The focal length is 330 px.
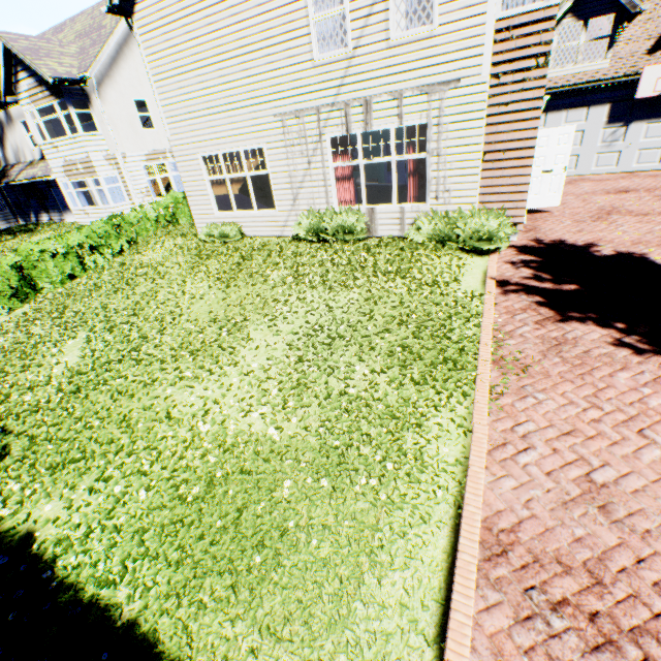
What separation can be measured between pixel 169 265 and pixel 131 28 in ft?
24.0

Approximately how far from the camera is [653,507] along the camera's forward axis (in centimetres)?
342

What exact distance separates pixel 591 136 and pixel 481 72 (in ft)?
35.7

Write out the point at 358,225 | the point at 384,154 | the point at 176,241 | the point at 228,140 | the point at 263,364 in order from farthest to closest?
the point at 384,154 → the point at 176,241 → the point at 228,140 → the point at 358,225 → the point at 263,364

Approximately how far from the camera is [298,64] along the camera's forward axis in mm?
8664

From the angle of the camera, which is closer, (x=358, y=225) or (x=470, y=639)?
(x=470, y=639)

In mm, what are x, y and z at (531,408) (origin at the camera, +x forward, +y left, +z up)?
(4602, -2797, -1086)

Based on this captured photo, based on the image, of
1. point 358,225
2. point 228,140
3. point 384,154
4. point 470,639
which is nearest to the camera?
point 470,639

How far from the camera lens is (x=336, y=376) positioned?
5.70 m

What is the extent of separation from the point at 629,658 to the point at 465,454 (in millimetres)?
2026

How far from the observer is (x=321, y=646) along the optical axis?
306 centimetres

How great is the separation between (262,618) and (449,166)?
9.33m

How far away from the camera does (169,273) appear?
10758mm

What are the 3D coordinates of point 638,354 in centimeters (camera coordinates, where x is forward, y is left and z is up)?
(502, -469, -37)

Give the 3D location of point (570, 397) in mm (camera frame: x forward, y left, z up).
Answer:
(4633, -3366, -934)

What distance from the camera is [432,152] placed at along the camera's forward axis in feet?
27.3

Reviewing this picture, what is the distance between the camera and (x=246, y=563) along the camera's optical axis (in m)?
3.60

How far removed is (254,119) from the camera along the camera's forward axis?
32.6ft

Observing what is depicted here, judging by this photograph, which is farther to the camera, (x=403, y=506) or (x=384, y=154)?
(x=384, y=154)

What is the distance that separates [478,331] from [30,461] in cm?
784

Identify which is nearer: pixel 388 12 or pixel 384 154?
pixel 388 12

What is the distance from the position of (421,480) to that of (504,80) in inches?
343

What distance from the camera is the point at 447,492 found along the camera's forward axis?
391 centimetres
